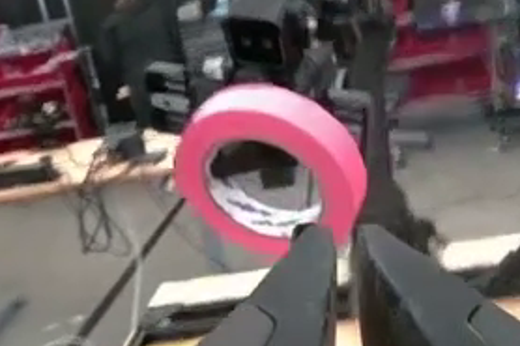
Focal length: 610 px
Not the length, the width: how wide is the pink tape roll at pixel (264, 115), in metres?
roughly 0.113 m
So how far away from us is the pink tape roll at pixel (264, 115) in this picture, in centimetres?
Somewhere near 33.3 cm.
